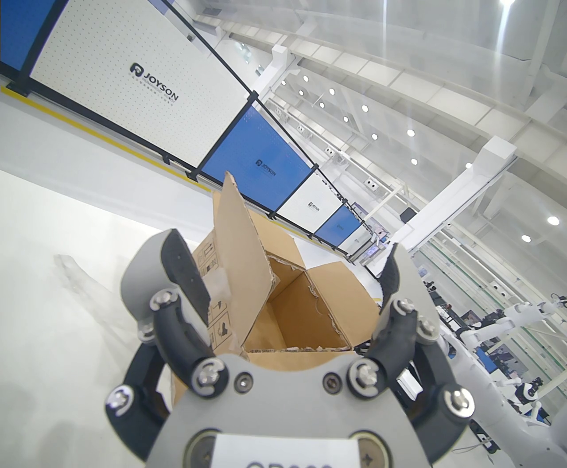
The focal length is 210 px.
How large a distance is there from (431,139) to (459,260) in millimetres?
3690

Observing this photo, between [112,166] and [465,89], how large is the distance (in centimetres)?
623.5

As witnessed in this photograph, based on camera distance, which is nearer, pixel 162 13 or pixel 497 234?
pixel 162 13

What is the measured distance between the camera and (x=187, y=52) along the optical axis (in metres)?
1.66

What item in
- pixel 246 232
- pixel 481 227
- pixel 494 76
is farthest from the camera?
pixel 481 227

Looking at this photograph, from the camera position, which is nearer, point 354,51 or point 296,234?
point 296,234

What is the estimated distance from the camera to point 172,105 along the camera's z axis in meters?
1.88

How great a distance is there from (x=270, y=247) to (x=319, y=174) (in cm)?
315.7

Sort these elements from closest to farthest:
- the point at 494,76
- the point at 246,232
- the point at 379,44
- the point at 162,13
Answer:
the point at 246,232, the point at 162,13, the point at 494,76, the point at 379,44

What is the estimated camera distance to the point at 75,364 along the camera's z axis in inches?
9.39

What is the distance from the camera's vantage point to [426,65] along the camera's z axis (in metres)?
4.36

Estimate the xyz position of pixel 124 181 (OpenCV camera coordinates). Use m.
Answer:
(-1.227, -0.384, 1.515)

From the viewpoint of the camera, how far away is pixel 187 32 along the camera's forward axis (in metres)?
1.59

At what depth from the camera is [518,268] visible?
5.09m

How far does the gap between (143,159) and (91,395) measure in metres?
2.24

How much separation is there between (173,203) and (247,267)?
1.86m

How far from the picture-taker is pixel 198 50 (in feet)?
5.54

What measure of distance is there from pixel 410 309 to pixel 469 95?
633.2 centimetres

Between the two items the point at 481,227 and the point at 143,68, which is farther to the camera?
the point at 481,227

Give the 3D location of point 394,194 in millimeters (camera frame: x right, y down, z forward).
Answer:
(3133, -1183, 6312)

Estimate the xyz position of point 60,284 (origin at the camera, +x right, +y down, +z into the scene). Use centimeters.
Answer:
(-33.3, 7.3, 28.6)

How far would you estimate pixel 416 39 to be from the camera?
13.317 feet

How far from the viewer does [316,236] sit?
475.5cm
